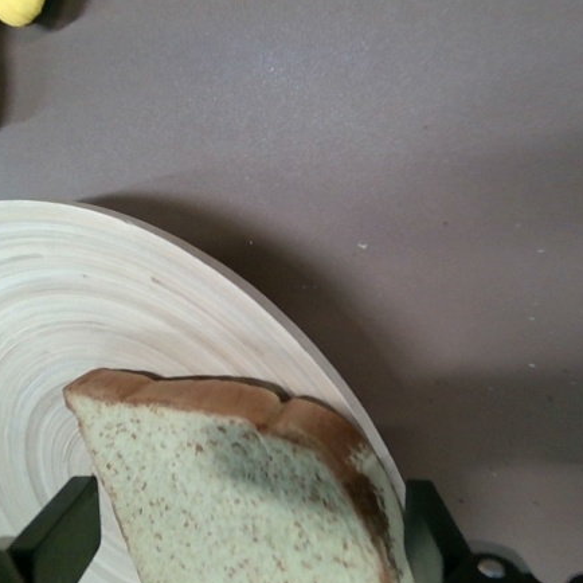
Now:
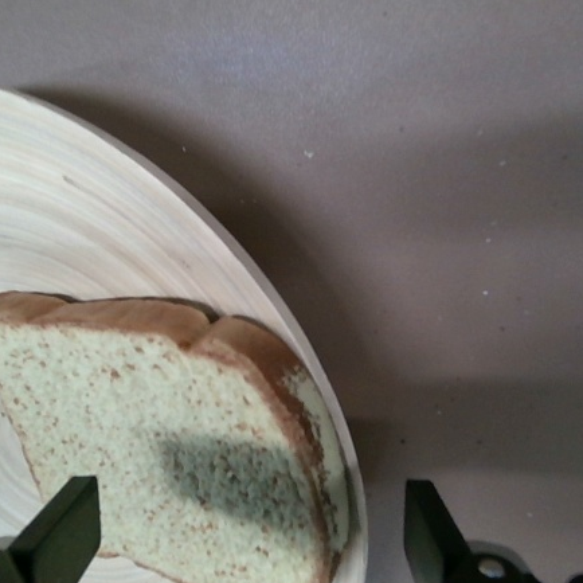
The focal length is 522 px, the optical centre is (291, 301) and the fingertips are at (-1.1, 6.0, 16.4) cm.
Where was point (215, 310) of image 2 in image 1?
[285, 391]
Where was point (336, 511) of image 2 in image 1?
[402, 575]
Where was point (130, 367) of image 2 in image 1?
[213, 443]
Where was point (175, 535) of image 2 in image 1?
out of view
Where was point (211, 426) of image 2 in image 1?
[286, 497]
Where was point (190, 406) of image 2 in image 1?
[267, 479]
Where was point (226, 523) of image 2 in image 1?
[301, 582]
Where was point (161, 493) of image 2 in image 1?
[241, 553]
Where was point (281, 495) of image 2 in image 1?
[351, 559]
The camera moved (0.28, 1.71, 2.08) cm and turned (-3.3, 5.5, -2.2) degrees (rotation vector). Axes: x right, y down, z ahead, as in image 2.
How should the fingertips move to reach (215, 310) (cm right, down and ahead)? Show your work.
Match in image 1: (285, 391)
Lens distortion: small
With the camera's turn undone = (285, 391) rotated by (3.3, -5.5, 2.2) degrees = (232, 359)
Shift in y = 359 − 310 = 49 px
Pixels from centre = 359 − 301 = 58 px
Depth = (focal length × move down − pixels from centre × move ahead) / shift = (522 × 1.71 − 58 × 2.08) / 49 = (892.62 − 120.64) / 49 = 771.98 / 49 = 15.8 cm
Right of the camera = (x − centre x) × depth / focal length = (215 − 291) × 15.8 / 522 = -2.3 cm
Down from the camera = (y − centre y) × depth / focal length = (310 − 301) × 15.8 / 522 = 0.3 cm
From the fingertips = (right, down, depth) − fingertips = (-2.3, 0.3, 15.8) − (-1.1, 6.0, 16.4) = (-1.2, -5.7, -0.6) cm
Between the fingers? no
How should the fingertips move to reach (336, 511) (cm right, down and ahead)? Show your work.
Match in image 1: (402, 575)
Lens distortion: small, but the parallax is too slight for a reliable depth
Estimated depth ≈ 14.5 cm
Right of the camera = (x − centre x) × depth / focal length = (336 − 291) × 14.5 / 522 = 1.2 cm
Down from the camera = (y − centre y) × depth / focal length = (511 − 301) × 14.5 / 522 = 5.8 cm
From the fingertips = (right, down, depth) − fingertips = (1.2, 5.8, 14.5) − (-1.1, 6.0, 16.4) = (2.3, -0.2, -1.9) cm
Between the fingers? maybe
